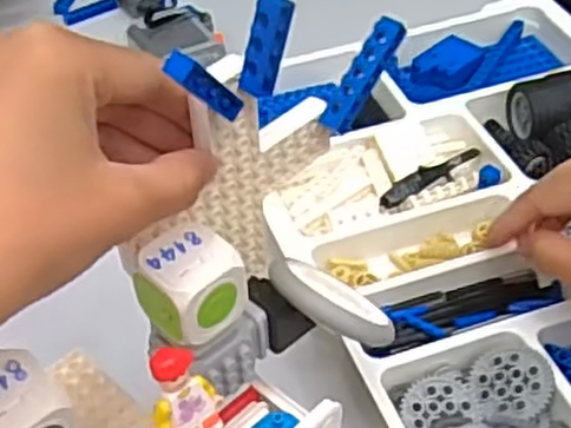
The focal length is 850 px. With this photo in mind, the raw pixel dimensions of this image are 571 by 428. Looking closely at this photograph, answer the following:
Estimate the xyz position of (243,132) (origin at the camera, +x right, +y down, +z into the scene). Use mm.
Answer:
(-15, -29, 313)

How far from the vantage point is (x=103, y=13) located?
763 mm

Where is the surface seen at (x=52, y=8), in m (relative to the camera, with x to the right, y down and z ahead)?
(-0.204, -0.177, 0.767)

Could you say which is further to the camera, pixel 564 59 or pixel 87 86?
pixel 564 59

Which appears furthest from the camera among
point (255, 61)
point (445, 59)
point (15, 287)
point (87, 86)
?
point (445, 59)

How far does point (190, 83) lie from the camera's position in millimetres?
268

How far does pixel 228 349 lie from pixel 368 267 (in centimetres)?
19.3

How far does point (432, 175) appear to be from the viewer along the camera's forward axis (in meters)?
0.54

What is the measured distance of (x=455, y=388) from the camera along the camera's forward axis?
1.335 ft

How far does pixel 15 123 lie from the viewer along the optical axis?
230 millimetres

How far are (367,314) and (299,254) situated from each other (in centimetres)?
12.5

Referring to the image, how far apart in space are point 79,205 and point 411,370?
23.4 centimetres

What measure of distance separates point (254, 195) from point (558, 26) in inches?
15.27

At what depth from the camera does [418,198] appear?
0.52 m

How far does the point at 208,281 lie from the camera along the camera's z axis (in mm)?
289

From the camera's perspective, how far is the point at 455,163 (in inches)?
21.33

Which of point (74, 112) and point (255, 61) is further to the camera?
point (255, 61)

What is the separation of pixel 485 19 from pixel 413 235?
220mm

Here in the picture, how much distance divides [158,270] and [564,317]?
0.23m

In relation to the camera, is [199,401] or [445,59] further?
[445,59]

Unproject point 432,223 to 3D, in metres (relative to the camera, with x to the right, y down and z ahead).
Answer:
(0.086, 0.006, 0.507)

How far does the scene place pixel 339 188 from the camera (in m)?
0.53

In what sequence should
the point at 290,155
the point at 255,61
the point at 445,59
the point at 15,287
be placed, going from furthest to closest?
the point at 445,59, the point at 290,155, the point at 255,61, the point at 15,287
